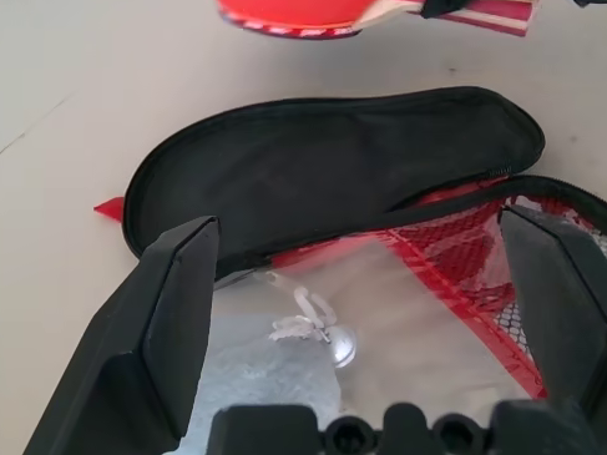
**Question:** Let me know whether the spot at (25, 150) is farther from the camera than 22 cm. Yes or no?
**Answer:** yes

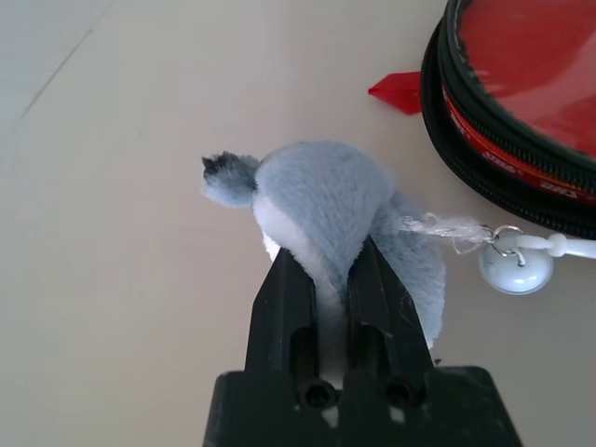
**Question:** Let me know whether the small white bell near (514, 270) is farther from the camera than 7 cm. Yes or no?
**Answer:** yes

